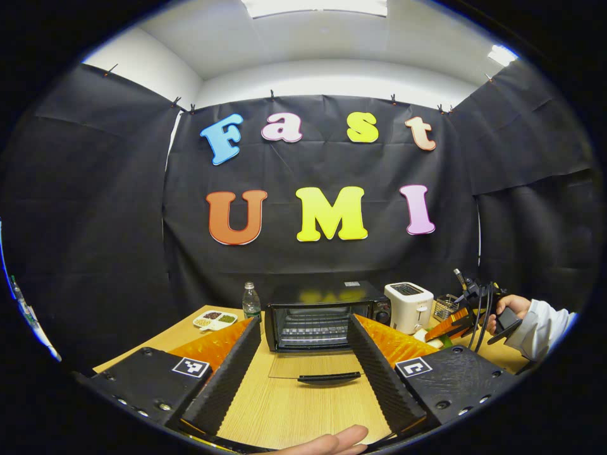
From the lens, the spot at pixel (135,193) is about 0.665 m away.
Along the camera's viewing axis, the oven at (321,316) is 0.631 m out.
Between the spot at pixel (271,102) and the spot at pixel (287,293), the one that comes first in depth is the spot at pixel (287,293).
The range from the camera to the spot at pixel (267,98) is 0.970 m.
